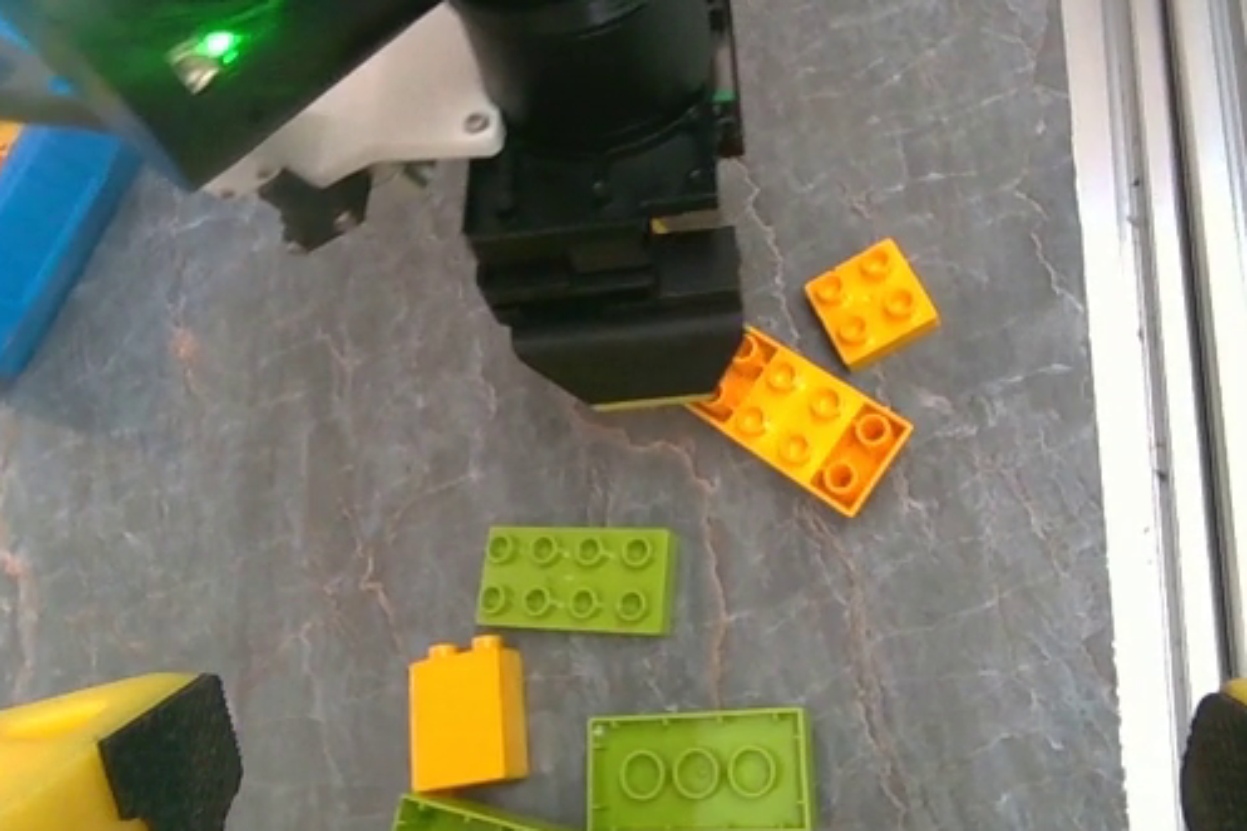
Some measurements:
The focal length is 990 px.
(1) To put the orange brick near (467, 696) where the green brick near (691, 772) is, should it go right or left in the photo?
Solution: right
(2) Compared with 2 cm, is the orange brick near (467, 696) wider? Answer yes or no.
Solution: yes
